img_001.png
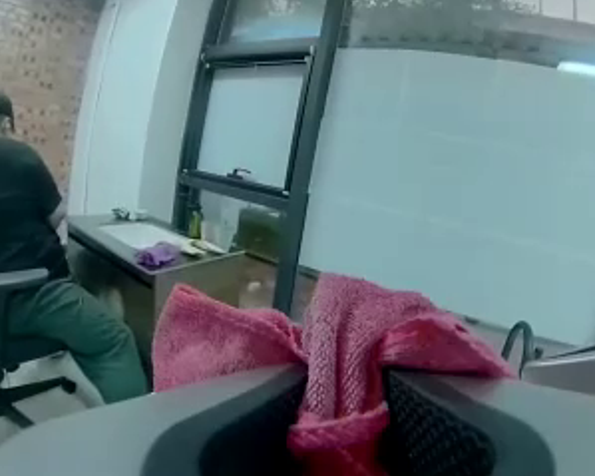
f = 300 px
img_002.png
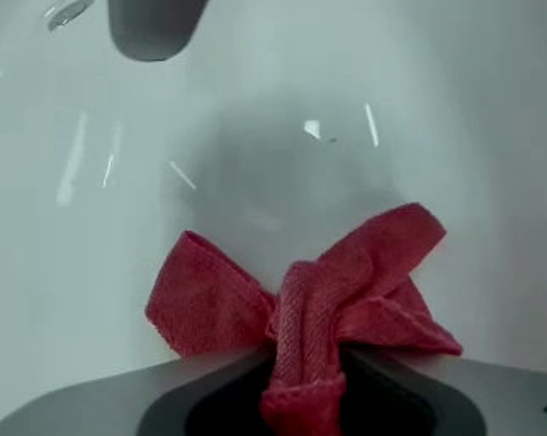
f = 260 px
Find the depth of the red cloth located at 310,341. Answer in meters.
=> roughly 0.088 m
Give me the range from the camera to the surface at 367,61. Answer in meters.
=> roughly 0.142 m
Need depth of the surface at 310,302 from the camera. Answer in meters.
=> roughly 0.096 m
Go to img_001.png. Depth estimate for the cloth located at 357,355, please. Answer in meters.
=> roughly 0.097 m
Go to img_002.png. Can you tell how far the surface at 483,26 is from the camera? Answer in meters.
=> roughly 0.126 m
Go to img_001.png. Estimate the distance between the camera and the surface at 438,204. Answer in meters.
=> roughly 1.250 m
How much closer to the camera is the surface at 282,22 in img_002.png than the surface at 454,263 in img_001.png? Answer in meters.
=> 1.090 m
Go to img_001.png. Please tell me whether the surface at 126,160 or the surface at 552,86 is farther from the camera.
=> the surface at 126,160
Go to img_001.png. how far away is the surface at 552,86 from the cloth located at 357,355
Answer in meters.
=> roughly 1.515 m
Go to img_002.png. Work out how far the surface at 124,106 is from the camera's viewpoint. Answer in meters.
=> roughly 0.168 m
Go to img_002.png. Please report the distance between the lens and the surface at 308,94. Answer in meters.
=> roughly 0.147 m
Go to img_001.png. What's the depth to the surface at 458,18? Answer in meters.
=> roughly 1.078 m
